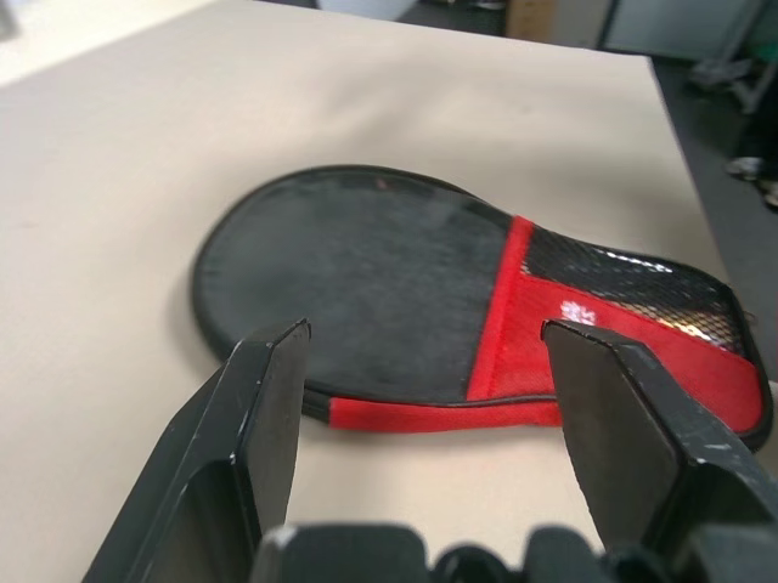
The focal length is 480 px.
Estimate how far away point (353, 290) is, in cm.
23.9
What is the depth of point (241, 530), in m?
0.065
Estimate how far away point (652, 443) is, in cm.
6.5
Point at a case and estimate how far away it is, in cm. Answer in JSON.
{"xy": [365, 279], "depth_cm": 24.5}
